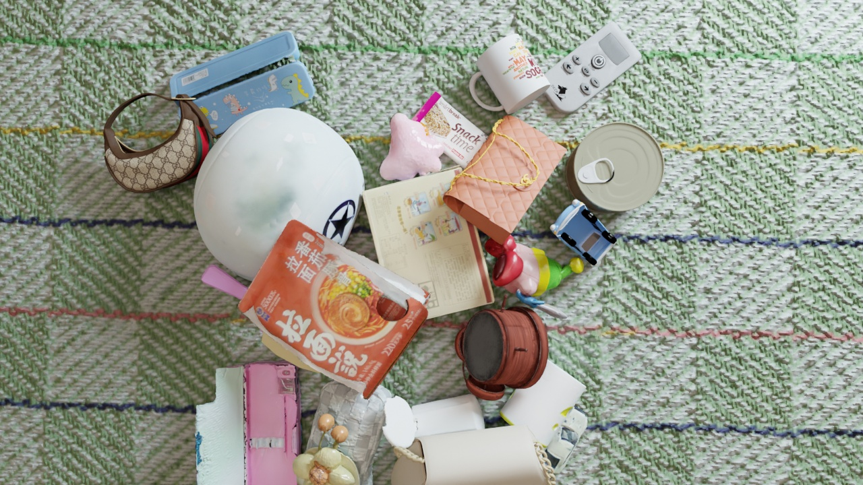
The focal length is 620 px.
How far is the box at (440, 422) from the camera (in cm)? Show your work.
Edge pixels: (382, 428), (480, 405)
True size ≈ 14.2 cm
Size in pixels = √((480 - 382)² + (428 - 405)²) = 101 px
Distance from the camera = focal length × true size / size in pixels = 620 × 14.2 / 101 = 87.2 cm
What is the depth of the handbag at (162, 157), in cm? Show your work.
Edge pixels: (103, 135), (215, 135)
True size ≈ 16.6 cm
Size in pixels = 215 - 103 = 112 px
Distance from the camera = focal length × true size / size in pixels = 620 × 16.6 / 112 = 91.9 cm
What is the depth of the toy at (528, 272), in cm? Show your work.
Edge pixels: (487, 240), (581, 272)
True size ≈ 14.4 cm
Size in pixels = √((581 - 487)² + (272 - 240)²) = 99 px
Distance from the camera = focal length × true size / size in pixels = 620 × 14.4 / 99 = 90.2 cm
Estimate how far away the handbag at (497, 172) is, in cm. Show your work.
Edge pixels: (535, 128), (470, 223)
True size ≈ 16.5 cm
Size in pixels = √((535 - 470)² + (223 - 128)²) = 115 px
Distance from the camera = focal length × true size / size in pixels = 620 × 16.5 / 115 = 89.0 cm
